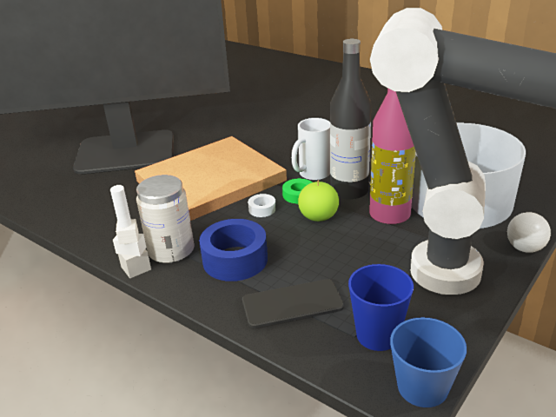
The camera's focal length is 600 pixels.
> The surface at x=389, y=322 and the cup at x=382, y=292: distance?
7.1 centimetres
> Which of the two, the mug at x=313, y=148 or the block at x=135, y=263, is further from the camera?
the mug
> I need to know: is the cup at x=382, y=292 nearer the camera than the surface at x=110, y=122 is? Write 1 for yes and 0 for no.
1
